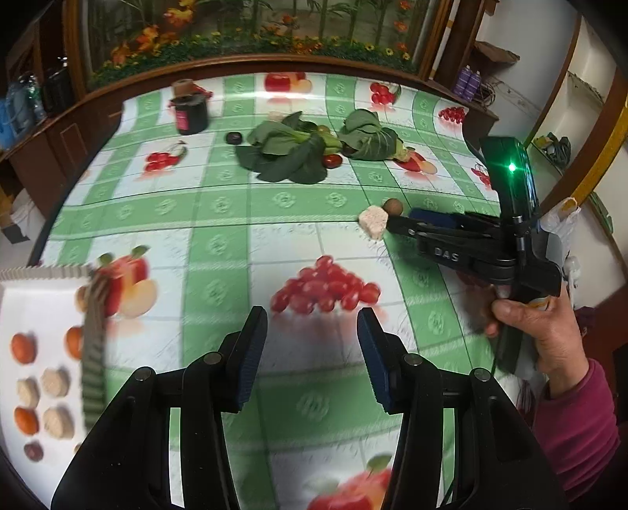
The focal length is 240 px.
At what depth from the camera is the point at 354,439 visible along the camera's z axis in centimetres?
13.9

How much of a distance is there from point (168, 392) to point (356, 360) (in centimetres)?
14.5

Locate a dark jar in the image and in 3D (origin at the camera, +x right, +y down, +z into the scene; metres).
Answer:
(191, 112), at (-0.182, -0.220, 0.288)

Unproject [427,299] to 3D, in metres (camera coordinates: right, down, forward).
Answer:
(0.113, 0.042, 0.214)

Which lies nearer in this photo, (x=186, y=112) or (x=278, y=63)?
(x=186, y=112)

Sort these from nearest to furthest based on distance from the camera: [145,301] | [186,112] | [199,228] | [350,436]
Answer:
1. [350,436]
2. [145,301]
3. [199,228]
4. [186,112]

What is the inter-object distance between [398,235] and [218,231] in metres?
0.187

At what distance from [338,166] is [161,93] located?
39.3cm

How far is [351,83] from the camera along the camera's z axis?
0.380 m

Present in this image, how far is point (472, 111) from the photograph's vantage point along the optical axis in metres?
1.013

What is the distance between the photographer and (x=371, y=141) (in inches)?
12.07

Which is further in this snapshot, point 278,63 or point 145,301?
point 278,63

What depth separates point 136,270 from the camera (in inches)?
7.37

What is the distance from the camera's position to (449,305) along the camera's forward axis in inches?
8.40

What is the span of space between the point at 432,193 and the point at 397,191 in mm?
63

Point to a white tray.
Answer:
(42,276)

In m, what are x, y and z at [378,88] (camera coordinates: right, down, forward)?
(0.135, -0.339, 0.389)

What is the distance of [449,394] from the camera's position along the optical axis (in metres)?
0.063

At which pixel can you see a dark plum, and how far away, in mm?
(233, 137), 300 mm

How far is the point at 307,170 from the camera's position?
28.5 cm
